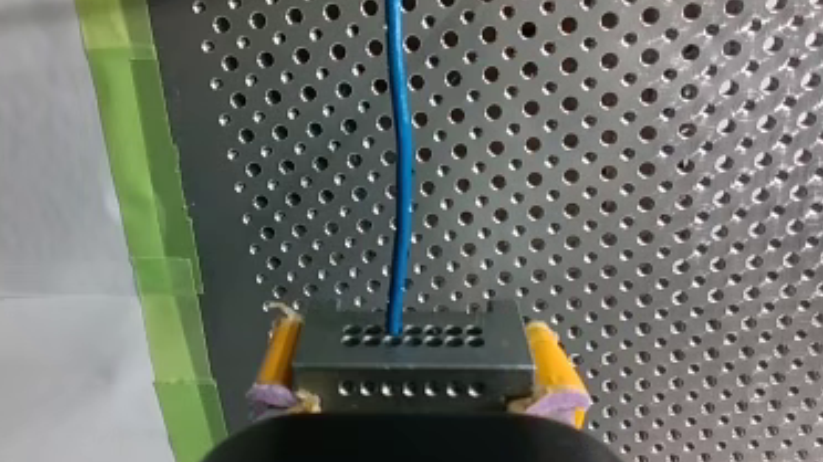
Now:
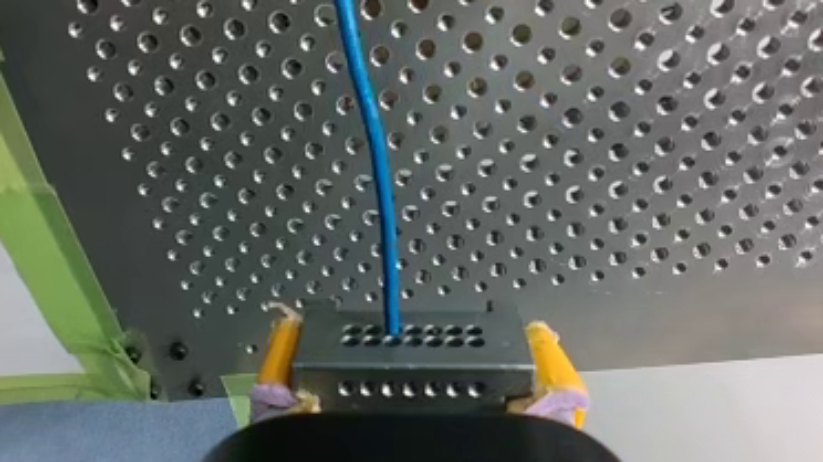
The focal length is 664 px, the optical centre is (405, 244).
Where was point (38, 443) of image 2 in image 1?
out of view
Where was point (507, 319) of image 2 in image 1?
on the gripper
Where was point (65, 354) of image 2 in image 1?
out of view
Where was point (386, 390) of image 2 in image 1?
moved
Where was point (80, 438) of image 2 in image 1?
out of view
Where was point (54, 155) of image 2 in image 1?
[222, 358]
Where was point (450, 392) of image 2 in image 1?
moved
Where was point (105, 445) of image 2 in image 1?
out of view
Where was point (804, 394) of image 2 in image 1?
out of view
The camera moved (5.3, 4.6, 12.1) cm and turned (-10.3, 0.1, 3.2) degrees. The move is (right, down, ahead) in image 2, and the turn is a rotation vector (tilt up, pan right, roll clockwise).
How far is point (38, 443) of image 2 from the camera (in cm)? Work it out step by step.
Same point in image 1: out of view, so can't triangulate
Depth by eye ≈ 53.0 cm
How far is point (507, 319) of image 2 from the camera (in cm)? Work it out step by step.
Same point in image 1: it moves with the camera, so can't triangulate
Depth by eye ≈ 12.3 cm
